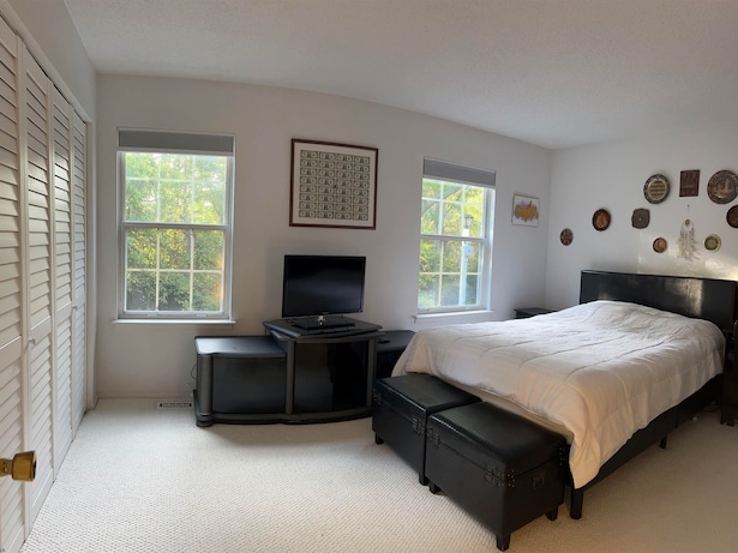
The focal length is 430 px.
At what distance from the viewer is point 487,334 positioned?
2.99 metres

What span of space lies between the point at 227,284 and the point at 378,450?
1752mm

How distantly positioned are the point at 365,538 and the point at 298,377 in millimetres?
1322

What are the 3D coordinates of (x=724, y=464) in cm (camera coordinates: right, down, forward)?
(222, 118, 270)

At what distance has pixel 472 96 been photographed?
11.2 feet

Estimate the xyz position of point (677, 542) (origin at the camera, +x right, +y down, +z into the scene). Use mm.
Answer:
(1398, 1208, 1961)

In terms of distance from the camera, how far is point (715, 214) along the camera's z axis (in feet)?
12.4

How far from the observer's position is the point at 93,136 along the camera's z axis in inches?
119

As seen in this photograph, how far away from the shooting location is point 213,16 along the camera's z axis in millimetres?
2331

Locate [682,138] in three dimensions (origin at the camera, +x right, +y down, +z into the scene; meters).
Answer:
(2.86, -1.26, 3.95)

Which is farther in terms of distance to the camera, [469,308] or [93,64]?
[469,308]

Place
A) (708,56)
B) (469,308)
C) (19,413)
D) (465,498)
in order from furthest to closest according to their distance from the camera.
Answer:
(469,308), (708,56), (465,498), (19,413)

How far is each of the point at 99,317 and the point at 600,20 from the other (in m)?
3.75

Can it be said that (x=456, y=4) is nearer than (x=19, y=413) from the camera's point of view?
No

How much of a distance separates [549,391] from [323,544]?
1277mm

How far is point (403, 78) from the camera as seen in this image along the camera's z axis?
3107 millimetres

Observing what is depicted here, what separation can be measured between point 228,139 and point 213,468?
7.71ft

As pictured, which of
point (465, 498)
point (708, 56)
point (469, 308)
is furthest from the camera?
point (469, 308)

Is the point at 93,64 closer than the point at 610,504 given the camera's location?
No

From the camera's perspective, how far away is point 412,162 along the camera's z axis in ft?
12.9

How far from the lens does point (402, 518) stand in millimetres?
2059

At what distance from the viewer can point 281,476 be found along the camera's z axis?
2.38 meters

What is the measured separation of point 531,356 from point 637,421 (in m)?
0.60
